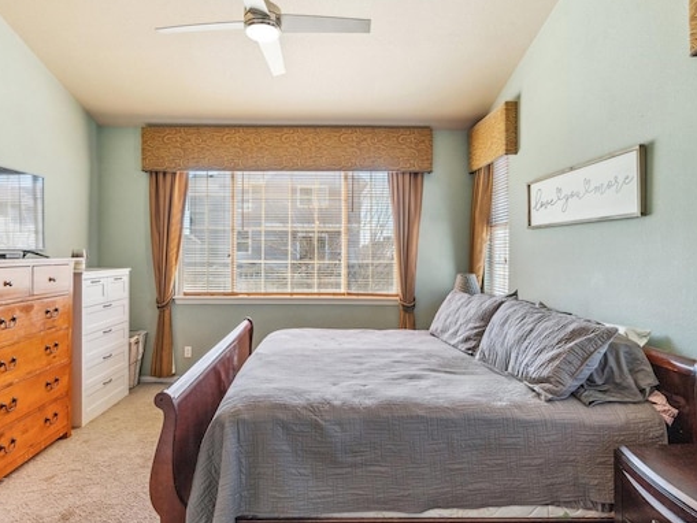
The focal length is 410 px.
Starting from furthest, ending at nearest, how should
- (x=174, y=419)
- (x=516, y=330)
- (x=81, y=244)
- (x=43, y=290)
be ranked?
(x=81, y=244), (x=43, y=290), (x=516, y=330), (x=174, y=419)

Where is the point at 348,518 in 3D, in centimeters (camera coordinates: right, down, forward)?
(0, 93, 153)

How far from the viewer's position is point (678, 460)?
1357 mm

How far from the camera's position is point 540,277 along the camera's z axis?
2972mm

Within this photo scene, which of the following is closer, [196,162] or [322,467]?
[322,467]

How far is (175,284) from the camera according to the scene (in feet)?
13.7

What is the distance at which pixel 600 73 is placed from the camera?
2282mm

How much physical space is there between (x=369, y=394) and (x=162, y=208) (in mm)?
3251

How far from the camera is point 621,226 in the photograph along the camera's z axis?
7.04 ft

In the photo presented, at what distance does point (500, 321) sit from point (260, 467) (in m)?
1.51

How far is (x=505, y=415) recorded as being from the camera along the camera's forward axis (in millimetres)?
1602

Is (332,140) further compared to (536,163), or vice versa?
(332,140)

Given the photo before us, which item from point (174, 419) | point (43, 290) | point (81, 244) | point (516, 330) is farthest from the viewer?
point (81, 244)

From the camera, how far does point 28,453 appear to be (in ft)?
8.17

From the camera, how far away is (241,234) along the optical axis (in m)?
4.25

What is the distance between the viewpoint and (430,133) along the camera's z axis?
415 cm

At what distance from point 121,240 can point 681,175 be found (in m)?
4.41

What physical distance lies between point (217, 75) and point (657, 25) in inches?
117

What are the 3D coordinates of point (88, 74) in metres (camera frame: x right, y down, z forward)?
(-2.22, -1.60, 3.37)

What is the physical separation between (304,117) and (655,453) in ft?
11.9

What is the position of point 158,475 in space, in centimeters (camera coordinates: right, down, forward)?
(-69, 77, 148)

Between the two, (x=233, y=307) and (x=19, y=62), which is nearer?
(x=19, y=62)

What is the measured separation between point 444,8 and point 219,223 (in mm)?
2802
